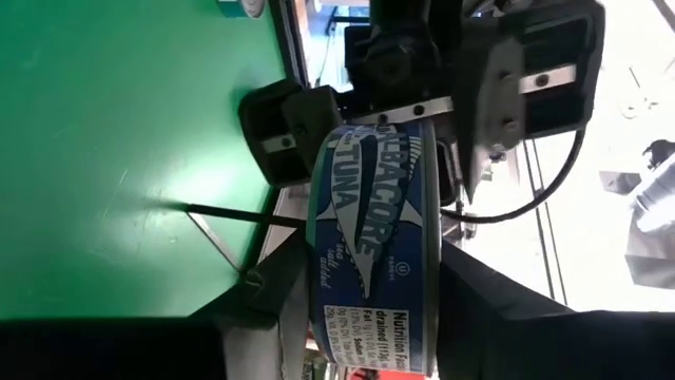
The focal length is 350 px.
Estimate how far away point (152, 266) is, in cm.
33.3
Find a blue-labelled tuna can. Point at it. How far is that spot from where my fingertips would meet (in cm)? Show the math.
Where the fingertips would meet: pixel (369, 246), depth ≈ 10.9 cm
Blue-labelled tuna can: pixel (373, 220), depth ≈ 8.6 cm
Ahead = object depth - fingertip depth = 8.6 - 10.9 = -2.3 cm
Right of the fingertips ≈ -0.1 cm
Down from the fingertips ≈ -1.0 cm
Straight-line distance = √(ahead² + right² + down²) = √((-2.3)² + (-0.1)² + (-1.0)²) = 2.5 cm
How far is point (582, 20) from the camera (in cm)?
15.4
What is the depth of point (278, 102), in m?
0.193
